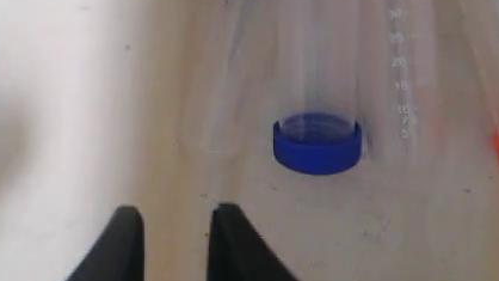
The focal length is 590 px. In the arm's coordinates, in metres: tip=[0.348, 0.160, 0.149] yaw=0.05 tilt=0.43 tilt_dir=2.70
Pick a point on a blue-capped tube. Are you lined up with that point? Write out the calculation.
Blue-capped tube: at (318, 59)
Spot straight below the gripper: (287, 132)
Error right in the picture ≈ 0.006 m
Error up in the picture ≈ 0.028 m
Picture right, in the arm's axes = (cos(yaw), sin(yaw)) = (cos(0.05), sin(0.05)) = (0.999, 0.050)
Picture up, in the arm's axes = (-sin(yaw), cos(yaw)) = (-0.050, 0.999)
Move = error right × picture right + error up × picture up = 0.006 × (0.999, 0.050) + 0.028 × (-0.050, 0.999) = (0.005, 0.028) m
New position = tip + move = (0.348, 0.160) + (0.005, 0.028) = (0.353, 0.188) m
Length of the move = √(0.005² + 0.028²) = 0.028 m
Lined up (within 0.02 m)? 0.028 ≥ 0.02, so no
